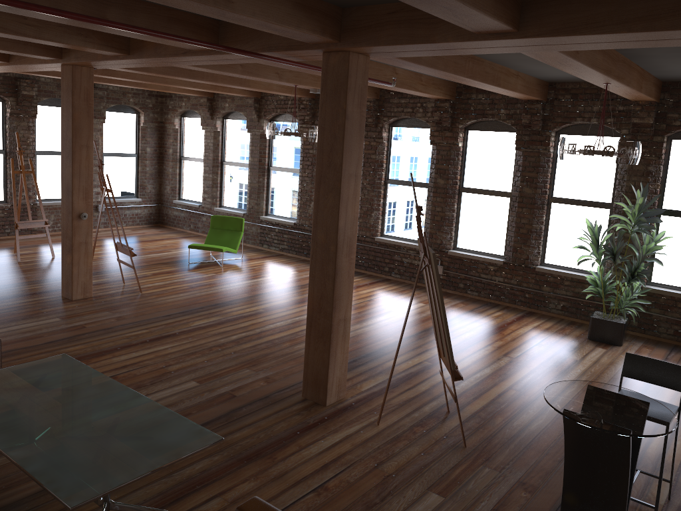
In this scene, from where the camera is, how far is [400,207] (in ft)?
34.3

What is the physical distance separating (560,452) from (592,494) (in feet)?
4.11

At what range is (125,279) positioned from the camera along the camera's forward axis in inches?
363

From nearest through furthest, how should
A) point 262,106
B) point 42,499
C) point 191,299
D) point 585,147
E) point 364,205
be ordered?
1. point 42,499
2. point 585,147
3. point 191,299
4. point 364,205
5. point 262,106

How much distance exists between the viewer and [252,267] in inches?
420

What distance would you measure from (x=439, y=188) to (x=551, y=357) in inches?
144

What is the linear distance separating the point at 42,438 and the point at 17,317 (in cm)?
431

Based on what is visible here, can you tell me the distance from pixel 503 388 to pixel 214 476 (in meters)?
3.12

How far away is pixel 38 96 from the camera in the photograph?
38.7ft

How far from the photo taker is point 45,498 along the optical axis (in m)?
3.72

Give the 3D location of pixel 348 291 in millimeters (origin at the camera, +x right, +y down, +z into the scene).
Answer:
(74, 562, 5275)

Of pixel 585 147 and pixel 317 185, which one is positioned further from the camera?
pixel 585 147

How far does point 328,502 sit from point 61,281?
5.69 metres

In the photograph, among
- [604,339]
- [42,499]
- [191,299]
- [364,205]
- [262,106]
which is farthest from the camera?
[262,106]

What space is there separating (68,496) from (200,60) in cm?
446

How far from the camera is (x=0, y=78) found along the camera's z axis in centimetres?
1122

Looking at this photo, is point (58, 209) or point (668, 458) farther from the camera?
point (58, 209)

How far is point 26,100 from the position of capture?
37.9 ft

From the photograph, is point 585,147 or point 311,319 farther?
point 585,147

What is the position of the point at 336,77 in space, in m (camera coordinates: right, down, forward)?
(-0.04, -1.26, 4.91)

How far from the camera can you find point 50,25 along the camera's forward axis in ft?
18.9

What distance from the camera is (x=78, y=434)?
3431 mm

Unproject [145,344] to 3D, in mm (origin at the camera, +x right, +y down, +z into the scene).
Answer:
(-2142, 1280, 6465)
